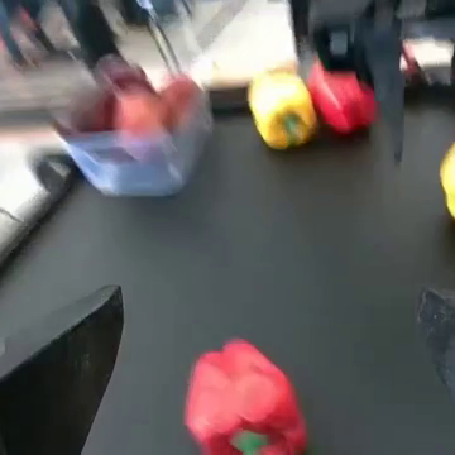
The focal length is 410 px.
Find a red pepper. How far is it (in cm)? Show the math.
Position in the image: (242, 410)
Endpoints: (187, 397), (295, 397)
Size in the image = 295 − 187 = 108 px
Real size ≈ 6.6 cm
Depth = focal length × real size / size in the image = 410 × 6.6 / 108 = 25.1 cm
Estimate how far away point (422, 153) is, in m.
0.451
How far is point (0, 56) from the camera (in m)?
3.998
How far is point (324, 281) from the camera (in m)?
0.355
